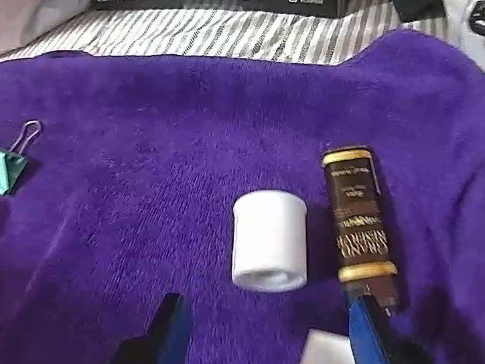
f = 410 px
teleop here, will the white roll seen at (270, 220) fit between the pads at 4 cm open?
yes

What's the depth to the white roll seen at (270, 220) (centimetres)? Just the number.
15

